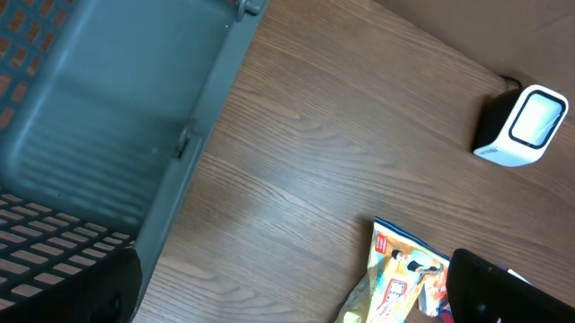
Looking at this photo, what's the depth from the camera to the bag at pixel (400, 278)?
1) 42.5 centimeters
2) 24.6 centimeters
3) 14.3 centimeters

1

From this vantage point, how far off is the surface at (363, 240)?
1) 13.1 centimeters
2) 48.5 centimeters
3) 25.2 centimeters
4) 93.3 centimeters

2

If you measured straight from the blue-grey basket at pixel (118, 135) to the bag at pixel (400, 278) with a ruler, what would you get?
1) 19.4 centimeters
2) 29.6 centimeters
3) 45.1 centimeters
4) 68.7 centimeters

3

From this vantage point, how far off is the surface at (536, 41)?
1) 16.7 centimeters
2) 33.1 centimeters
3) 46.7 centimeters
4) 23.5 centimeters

3

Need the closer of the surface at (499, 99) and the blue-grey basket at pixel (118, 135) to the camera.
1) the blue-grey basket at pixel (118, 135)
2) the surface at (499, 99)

1

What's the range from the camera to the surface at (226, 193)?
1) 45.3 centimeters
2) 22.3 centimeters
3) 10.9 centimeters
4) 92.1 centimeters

1

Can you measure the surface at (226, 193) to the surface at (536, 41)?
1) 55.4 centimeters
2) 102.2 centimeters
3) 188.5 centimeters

1

